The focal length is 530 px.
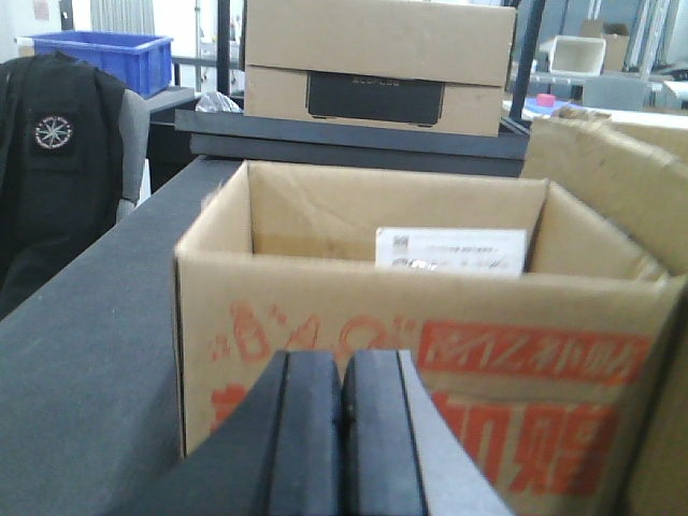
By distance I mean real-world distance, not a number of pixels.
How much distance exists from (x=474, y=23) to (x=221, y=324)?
0.834 meters

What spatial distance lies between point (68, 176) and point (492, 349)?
41.72 inches

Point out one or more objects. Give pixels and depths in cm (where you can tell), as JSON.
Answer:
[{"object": "black chair", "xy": [65, 161], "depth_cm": 107.1}, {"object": "blue bin", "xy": [102, 48]}, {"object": "closed box", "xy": [376, 65], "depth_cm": 91.5}, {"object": "open-topped box", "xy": [430, 356], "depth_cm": 21.4}]

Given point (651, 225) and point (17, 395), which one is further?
point (17, 395)

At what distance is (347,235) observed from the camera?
35.3cm

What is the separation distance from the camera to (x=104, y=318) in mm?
456

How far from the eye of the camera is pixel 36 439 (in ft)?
1.047

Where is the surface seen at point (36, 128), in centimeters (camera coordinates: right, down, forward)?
(-57.9, -20.9, 104.9)

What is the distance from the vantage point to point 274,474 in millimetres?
69

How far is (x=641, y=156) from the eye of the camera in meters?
0.251

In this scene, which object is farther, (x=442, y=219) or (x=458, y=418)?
(x=442, y=219)

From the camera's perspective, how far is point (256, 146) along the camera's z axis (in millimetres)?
949

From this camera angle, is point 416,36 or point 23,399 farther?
point 416,36

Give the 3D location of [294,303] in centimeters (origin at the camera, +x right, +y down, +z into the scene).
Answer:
(-1.5, 2.7, 20.7)

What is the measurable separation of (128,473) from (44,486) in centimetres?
4.2

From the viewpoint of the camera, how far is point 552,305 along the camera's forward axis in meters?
0.203

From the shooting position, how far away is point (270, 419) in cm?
8.1

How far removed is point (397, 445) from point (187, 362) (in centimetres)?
15.9
